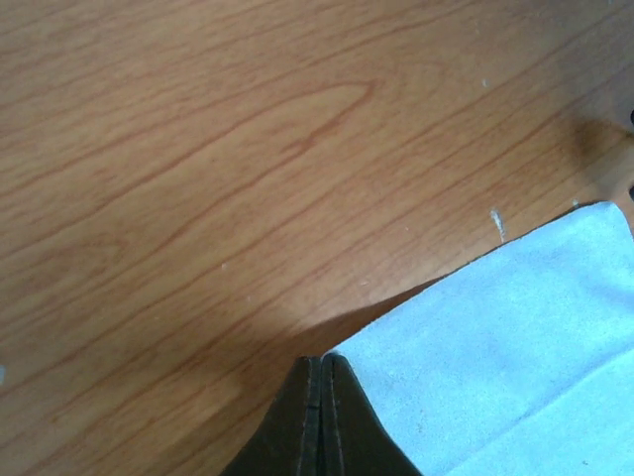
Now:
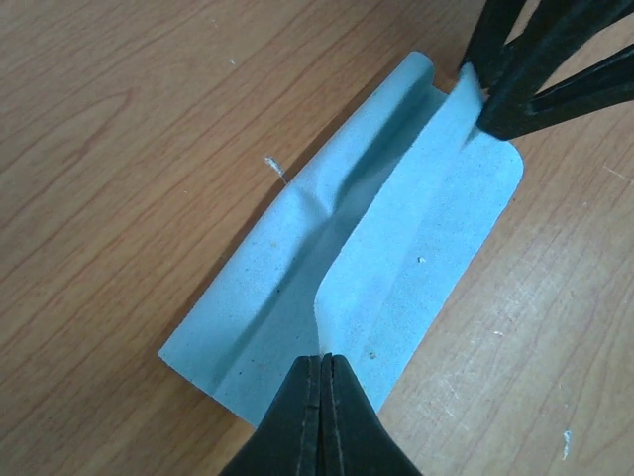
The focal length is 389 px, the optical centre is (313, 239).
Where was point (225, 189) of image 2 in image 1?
[446, 237]
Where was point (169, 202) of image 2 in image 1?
[388, 237]
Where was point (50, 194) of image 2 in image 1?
[259, 190]
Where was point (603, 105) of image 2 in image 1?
moved
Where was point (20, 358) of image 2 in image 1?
[189, 389]
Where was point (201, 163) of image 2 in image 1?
[429, 198]
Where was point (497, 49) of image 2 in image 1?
out of view
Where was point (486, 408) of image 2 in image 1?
out of view
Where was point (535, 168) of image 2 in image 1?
out of view
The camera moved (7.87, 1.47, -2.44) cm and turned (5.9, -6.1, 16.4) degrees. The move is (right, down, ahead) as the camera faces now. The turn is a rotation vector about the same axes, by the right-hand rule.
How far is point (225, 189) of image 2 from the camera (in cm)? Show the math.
Match in image 1: (446, 237)
Lens distortion: small
Corrected for the turn = (446, 237) rotated by (-5.9, 6.1, -16.4) degrees = (493, 232)
Shift in x = 493 - 225 = 268 px
Pixels from centre = 493 - 313 = 180 px
Depth = (focal length * move right - pixels from centre * move ahead) / shift = (389 * 7.87 - 180 * (-2.44)) / 268 = (3061.43 - (-439.2)) / 268 = 3500.63 / 268 = 13.1 cm
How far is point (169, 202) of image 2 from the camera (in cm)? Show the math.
Match in image 1: (388, 237)
Lens distortion: small
Corrected for the turn = (388, 237) rotated by (-5.9, 6.1, -16.4) degrees = (434, 249)
Shift in x = 434 - 169 = 265 px
Pixels from centre = 434 - 313 = 121 px
Depth = (focal length * move right - pixels from centre * move ahead) / shift = (389 * 7.87 - 121 * (-2.44)) / 265 = (3061.43 - (-295.24)) / 265 = 3356.67 / 265 = 12.7 cm
